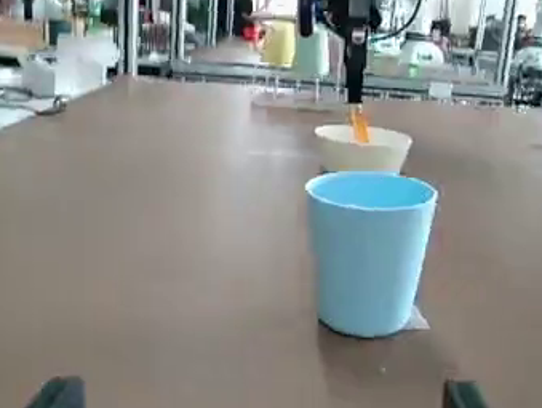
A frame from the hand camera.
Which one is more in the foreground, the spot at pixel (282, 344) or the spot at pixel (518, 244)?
The spot at pixel (282, 344)
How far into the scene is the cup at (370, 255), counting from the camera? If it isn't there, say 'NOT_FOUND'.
13in
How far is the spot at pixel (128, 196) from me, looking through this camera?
24in
